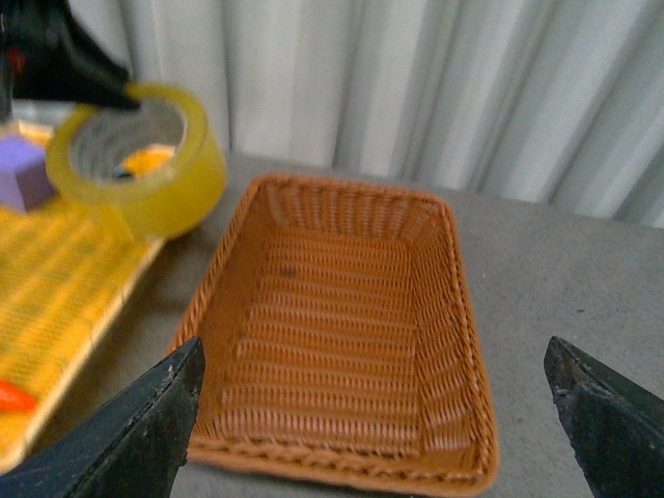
(1) If depth is the z coordinate along the optical axis, pointing away from the lens, is the depth of the tape lower than that of the purple block at (x=26, y=187)? Format: JSON
Solution: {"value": "yes"}
(2) If one arm comes in from the left edge of the photo and another from the right, which arm is nearer to the purple block at (x=26, y=187), left or right? Format: JSON
Solution: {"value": "left"}
(3) If the camera's view of one object were obstructed by the other after lining them up, which would be getting obstructed, the purple block at (x=26, y=187) or the tape? Format: JSON
Solution: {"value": "the purple block"}
(4) If a caption for this image read 'the purple block at (x=26, y=187) is on the right, the tape is on the left', would the caption contain an error? Format: JSON
Solution: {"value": "yes"}
